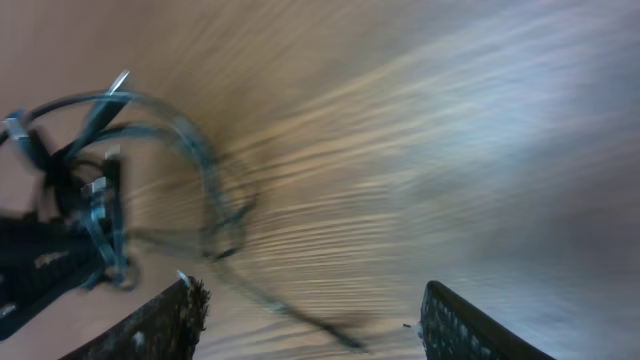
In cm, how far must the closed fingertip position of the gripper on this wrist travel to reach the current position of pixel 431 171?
13.2

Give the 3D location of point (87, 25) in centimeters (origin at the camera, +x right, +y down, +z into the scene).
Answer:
(-29.6, -19.7, 41.3)

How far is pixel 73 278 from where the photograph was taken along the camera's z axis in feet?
0.680

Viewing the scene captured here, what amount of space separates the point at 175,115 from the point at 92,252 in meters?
0.166

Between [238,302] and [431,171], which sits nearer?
[431,171]

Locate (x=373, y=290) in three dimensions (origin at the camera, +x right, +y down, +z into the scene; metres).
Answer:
(0.040, 0.080, 0.230)

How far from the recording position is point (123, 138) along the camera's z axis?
15.49 inches

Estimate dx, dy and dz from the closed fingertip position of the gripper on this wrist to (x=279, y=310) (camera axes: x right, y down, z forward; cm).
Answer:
(-3.3, 8.0, 18.7)

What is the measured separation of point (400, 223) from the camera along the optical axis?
0.701 feet

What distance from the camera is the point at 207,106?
0.997 ft

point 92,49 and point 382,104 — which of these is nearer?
point 382,104

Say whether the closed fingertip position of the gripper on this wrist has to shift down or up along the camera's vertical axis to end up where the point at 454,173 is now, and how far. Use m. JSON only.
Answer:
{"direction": "up", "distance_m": 0.038}

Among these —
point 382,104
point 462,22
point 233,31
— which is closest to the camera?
point 462,22

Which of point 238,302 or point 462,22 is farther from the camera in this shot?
point 238,302

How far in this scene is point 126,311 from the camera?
1.440 feet

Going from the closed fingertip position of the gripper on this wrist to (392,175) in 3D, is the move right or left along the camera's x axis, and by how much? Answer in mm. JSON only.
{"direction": "right", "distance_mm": 50}

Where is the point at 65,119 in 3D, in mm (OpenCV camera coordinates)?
(-377, -88, 482)

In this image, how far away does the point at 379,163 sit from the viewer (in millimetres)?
217

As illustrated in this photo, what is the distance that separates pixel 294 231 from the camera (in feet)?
0.863

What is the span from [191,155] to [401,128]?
216 mm

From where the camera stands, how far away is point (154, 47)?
34.0 cm

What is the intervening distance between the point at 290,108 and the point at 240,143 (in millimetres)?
62

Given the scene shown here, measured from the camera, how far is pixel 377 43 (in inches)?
8.20

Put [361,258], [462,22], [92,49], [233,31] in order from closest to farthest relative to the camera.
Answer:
[462,22]
[361,258]
[233,31]
[92,49]

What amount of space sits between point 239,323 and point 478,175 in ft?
0.836

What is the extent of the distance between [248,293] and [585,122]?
0.278 meters

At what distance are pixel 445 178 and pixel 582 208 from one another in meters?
0.067
